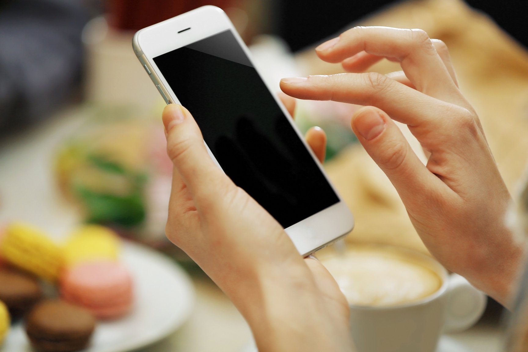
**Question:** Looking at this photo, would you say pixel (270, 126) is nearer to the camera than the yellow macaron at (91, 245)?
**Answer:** Yes.

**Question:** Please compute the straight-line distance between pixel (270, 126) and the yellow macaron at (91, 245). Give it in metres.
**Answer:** 0.157 metres.

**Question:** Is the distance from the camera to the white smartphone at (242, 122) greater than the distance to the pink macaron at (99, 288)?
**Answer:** No.

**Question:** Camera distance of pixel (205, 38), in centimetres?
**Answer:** 37.8 centimetres.

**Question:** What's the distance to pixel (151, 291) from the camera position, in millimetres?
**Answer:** 470 millimetres.

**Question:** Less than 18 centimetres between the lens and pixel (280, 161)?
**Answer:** No.

